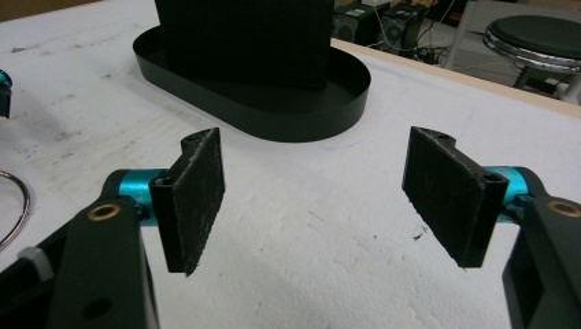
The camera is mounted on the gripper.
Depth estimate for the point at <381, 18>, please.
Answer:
154.7 centimetres
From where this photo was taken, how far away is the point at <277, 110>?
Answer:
30.1 centimetres
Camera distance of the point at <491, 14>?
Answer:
140.9 centimetres
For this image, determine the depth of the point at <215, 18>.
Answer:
30.7 centimetres
